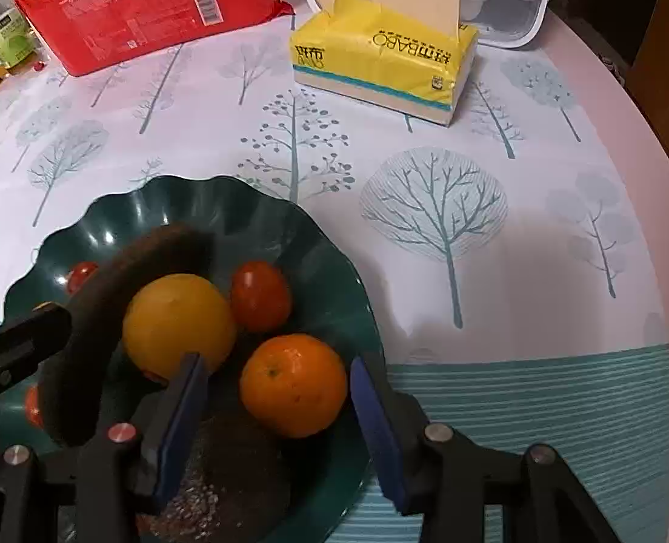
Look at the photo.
Q1. How far from the camera would you say the spot at (555, 36) is? Give it in millimeters. No need to be exact.
A1. 340 millimeters

Q2. What's the depth to the desk near (519, 138)? Give it in millimeters. No need to be exact.
A2. 253 millimeters

Q3. i need the depth for the spot at (160, 253)
Give it in millimeters. No need to be exact.
A3. 173 millimeters

Q4. what is distance of the spot at (376, 430) to the camera
Give it in millimeters. No need to be exact.
A4. 92 millimeters

Q5. What's the camera's distance to the spot at (545, 382)? Give it in millimeters. No need to be exact.
A5. 175 millimeters

Q6. What depth would a depth sensor at the camera report for the spot at (570, 88)? Give it in millimeters. No need to be exact.
A6. 288 millimeters

Q7. Report the depth value at the spot at (509, 427). Give it in millimeters. No need to be exact.
A7. 166 millimeters

